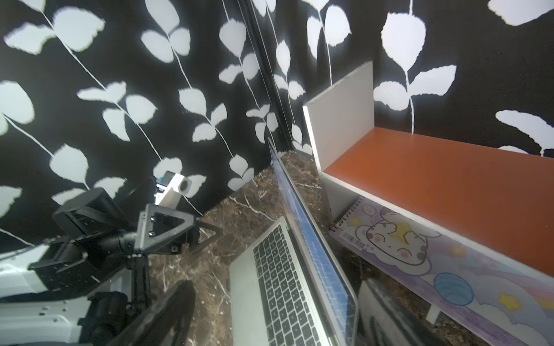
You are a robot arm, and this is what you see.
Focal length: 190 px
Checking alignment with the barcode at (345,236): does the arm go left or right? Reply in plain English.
Right for the barcode at (345,236).
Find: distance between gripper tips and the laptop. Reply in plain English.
It measures 32 centimetres.
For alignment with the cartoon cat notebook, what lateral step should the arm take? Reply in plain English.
Just about 27 centimetres to the right.
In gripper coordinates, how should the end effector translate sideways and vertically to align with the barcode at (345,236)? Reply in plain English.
Move 13 centimetres to the right and 17 centimetres down.
